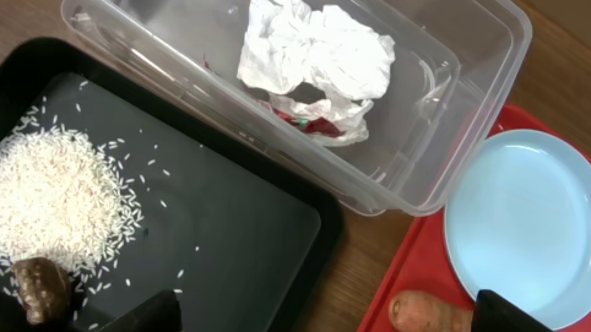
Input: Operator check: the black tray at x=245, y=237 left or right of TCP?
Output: left
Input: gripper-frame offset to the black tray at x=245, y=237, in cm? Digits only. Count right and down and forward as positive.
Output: -6.9, 12.1, 19.8
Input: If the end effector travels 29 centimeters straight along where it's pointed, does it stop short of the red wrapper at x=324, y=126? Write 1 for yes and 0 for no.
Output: 0
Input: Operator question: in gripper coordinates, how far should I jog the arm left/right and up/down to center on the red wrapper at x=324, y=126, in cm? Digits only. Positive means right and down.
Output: -0.4, 2.0
